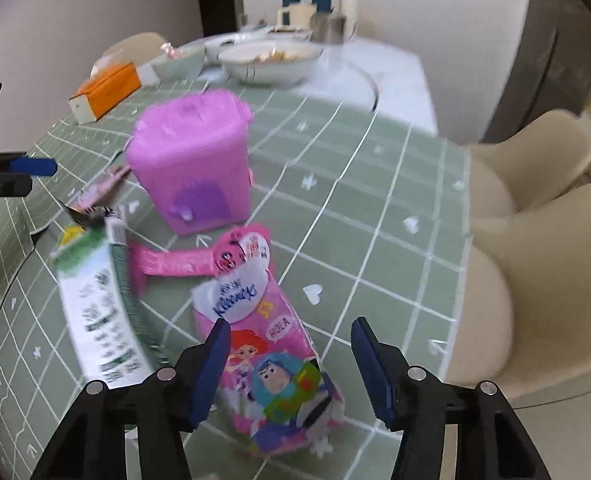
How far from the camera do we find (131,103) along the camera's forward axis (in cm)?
38.7

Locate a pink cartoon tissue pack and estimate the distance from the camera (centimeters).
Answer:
(274, 354), 13.3 centimeters

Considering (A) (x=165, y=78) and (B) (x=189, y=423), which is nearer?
(B) (x=189, y=423)

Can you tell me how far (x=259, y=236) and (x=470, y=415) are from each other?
0.162 metres

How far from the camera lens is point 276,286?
0.489ft

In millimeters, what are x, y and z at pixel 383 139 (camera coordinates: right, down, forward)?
(105, -123, 284)

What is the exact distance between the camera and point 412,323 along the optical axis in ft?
0.535

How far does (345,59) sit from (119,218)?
0.591 m

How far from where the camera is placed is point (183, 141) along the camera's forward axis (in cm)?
13.3

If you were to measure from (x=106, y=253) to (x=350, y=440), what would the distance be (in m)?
0.199

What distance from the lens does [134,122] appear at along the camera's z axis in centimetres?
33.1

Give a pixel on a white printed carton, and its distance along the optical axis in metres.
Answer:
(94, 308), 0.126 metres

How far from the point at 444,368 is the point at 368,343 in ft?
0.345

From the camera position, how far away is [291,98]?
1.108 feet

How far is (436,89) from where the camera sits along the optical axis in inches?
51.46

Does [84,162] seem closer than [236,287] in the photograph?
No

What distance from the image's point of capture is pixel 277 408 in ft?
0.388

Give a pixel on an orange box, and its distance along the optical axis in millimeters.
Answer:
(106,89), 356 millimeters

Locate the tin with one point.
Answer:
(192, 162)

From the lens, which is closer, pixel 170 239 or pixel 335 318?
pixel 335 318

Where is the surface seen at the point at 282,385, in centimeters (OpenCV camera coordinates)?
(-0.7, 7.8, 12.4)
